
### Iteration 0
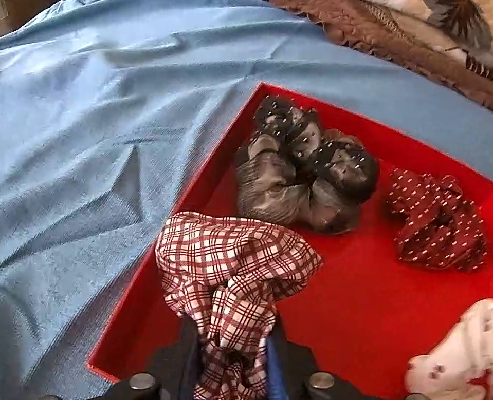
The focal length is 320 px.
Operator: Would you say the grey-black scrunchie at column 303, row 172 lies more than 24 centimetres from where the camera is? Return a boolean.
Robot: false

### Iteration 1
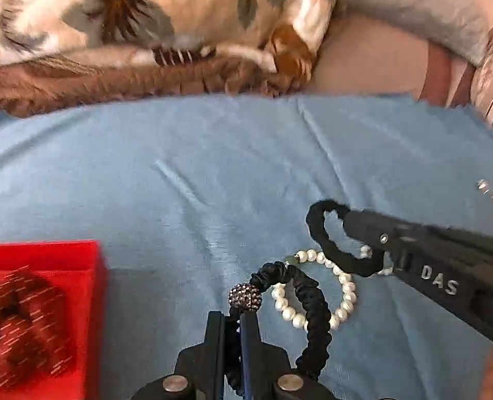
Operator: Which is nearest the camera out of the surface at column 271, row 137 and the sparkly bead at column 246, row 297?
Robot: the sparkly bead at column 246, row 297
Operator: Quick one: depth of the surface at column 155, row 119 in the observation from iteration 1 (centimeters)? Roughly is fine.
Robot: 38 centimetres

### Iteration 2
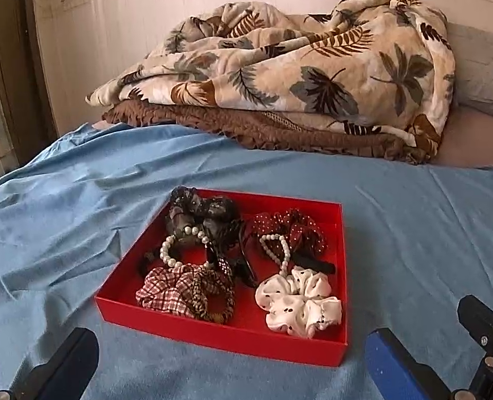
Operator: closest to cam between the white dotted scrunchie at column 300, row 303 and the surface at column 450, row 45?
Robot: the white dotted scrunchie at column 300, row 303
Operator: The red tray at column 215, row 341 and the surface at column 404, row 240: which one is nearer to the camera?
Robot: the red tray at column 215, row 341
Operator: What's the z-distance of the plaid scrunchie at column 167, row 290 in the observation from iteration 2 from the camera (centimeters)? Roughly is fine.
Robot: 28 centimetres
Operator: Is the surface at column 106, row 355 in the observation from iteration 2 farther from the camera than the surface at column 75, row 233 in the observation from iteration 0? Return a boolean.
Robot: true
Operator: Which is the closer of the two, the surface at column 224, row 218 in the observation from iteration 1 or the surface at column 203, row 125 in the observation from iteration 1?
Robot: the surface at column 224, row 218 in the observation from iteration 1
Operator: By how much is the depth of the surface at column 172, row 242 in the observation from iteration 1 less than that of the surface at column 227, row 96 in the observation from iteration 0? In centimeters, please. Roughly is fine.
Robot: 4 centimetres
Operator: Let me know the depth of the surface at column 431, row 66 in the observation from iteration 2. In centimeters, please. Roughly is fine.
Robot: 57 centimetres
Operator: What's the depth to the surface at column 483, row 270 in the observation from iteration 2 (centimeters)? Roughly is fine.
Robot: 34 centimetres
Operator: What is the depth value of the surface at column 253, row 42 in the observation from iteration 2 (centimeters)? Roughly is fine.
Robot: 75 centimetres
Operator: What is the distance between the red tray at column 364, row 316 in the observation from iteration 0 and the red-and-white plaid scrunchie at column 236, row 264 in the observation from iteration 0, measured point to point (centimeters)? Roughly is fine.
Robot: 10 centimetres
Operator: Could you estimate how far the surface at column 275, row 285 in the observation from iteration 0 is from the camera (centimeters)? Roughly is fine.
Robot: 11 centimetres
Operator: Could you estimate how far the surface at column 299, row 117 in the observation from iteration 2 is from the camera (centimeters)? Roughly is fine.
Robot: 67 centimetres
